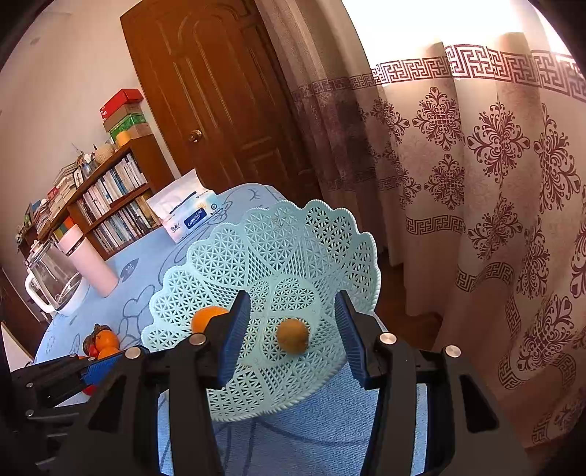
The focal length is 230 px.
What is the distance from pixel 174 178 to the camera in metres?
1.212

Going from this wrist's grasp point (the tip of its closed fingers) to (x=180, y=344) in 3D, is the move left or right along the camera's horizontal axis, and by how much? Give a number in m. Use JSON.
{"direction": "left", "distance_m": 0.043}

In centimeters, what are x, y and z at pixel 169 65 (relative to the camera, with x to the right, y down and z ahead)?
(-68.7, -98.7, 84.3)

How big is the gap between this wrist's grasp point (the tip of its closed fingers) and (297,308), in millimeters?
73

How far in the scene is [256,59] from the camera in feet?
2.959

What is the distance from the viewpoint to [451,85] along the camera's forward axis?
0.930 feet

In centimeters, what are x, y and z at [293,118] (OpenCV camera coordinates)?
(1.3, -66.1, 109.8)

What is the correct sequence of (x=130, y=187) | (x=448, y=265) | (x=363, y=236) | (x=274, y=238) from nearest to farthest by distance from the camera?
(x=363, y=236)
(x=274, y=238)
(x=448, y=265)
(x=130, y=187)

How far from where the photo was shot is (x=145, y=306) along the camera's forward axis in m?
0.276

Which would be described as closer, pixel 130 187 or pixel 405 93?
pixel 405 93

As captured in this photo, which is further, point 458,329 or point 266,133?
point 266,133

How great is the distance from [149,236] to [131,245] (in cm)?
7.5

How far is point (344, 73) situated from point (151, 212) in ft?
3.983

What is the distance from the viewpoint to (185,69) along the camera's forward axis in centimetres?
87.8

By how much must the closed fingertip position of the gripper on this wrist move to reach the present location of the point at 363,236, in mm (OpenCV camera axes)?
(55, -39, 36)

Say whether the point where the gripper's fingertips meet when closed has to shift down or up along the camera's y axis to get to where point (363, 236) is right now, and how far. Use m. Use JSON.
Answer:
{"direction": "up", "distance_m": 0.039}

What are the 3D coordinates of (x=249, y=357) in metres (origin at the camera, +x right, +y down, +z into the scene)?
(-0.035, 0.100, 0.171)

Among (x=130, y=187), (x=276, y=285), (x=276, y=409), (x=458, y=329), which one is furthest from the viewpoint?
(x=130, y=187)

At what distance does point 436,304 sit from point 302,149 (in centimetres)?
101.5

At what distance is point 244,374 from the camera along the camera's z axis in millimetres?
157

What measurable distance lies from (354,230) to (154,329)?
201 mm

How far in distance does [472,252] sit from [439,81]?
35.3cm

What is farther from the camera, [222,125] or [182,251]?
[222,125]

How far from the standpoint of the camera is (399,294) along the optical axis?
2.751 feet

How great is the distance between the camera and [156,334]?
0.541 feet

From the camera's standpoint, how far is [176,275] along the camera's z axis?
22.2 cm

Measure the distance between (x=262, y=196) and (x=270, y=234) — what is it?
208 mm
